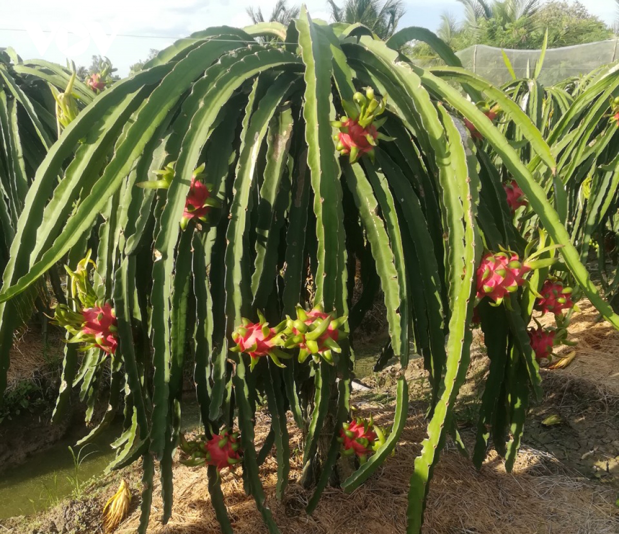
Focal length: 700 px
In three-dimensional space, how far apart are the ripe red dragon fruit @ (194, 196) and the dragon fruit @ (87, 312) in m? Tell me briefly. Straight line: 0.29 m.
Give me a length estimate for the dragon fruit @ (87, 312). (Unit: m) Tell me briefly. Maybe 0.18 m.
